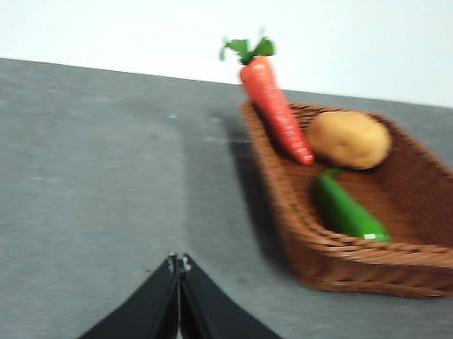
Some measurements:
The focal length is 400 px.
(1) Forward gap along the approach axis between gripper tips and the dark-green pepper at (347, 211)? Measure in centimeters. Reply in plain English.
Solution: To be level with the dark-green pepper at (347, 211), the gripper must still advance 19.3 centimeters.
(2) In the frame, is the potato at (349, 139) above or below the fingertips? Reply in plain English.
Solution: The potato at (349, 139) appears above the fingertips in the frame.
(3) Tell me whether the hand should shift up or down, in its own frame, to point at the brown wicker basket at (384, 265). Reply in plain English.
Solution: In the gripper's own frame, the vertical direction toward the brown wicker basket at (384, 265) is down.
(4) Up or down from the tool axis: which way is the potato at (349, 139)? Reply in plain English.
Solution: In the gripper frame, pointing straight at the potato at (349, 139) requires the gripper to move down.
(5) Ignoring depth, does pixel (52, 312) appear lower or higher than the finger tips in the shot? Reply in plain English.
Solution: Pixel (52, 312) is lower in the shot.
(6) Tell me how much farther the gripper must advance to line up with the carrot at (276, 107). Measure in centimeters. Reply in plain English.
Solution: The carrot at (276, 107) lies ahead of the gripper tips, along the gripper axis, by 34.6 centimeters.
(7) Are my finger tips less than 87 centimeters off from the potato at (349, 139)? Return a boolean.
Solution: true
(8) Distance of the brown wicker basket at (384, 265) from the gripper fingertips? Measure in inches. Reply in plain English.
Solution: The separation between the fingertips and the brown wicker basket at (384, 265) measures 7.2 inches.
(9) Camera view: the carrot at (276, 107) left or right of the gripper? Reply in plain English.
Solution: To bring the tool in line with the carrot at (276, 107), nudge it right.
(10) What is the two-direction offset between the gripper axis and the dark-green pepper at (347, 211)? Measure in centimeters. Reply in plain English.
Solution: To center the dark-green pepper at (347, 211) on the tool axis, the gripper moves 14.1 centimeters right and 6.5 centimeters down.
